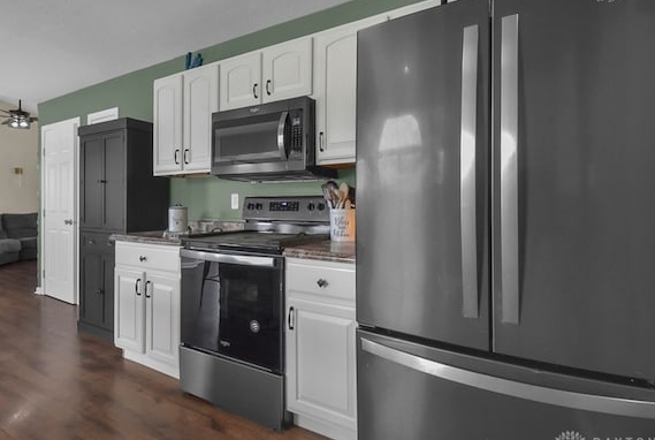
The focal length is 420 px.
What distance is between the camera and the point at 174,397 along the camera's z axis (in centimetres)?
236

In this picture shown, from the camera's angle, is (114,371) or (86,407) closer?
(86,407)

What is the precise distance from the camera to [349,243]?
2202mm

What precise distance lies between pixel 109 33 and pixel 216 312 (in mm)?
2389

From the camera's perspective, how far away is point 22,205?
28.2ft

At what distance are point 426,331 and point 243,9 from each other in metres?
2.46

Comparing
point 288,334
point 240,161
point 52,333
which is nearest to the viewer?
point 288,334

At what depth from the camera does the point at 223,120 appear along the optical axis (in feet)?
8.64

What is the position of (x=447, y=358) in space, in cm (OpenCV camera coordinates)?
(36, 42, 128)

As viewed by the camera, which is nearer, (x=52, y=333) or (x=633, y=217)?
(x=633, y=217)

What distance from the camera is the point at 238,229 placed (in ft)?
10.1

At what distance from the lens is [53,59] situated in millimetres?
3715

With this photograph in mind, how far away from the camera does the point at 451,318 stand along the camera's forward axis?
125 cm

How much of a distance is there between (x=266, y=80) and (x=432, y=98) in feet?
5.09

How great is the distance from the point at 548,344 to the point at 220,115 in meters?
2.21

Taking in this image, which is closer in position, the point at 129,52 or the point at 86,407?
the point at 86,407

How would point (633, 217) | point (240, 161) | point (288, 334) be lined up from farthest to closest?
point (240, 161) > point (288, 334) > point (633, 217)

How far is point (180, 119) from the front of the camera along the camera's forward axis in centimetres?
298

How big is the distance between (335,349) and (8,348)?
2.77m

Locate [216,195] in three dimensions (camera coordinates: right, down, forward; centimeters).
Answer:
(-89, -20, 333)

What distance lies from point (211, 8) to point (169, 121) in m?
0.84

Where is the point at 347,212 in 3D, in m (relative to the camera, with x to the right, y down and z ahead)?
(0.10, -0.04, 2.29)

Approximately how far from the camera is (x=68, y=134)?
4.75m
